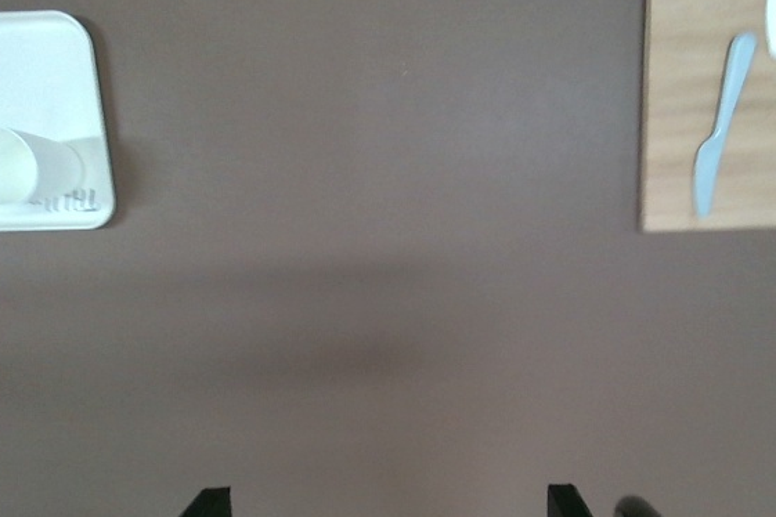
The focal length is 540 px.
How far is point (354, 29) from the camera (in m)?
0.534
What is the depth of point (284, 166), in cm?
56.6
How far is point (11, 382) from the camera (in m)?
0.635
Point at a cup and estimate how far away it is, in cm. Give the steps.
Position in the image: (24, 166)
Endpoints: (31, 134), (31, 199)
Size in the image = 199 − 134 = 65 px
Actual size ≈ 6.2 cm
Distance = focal length × actual size ÷ size in the image = 540 × 6.2 ÷ 65 = 51.5 cm
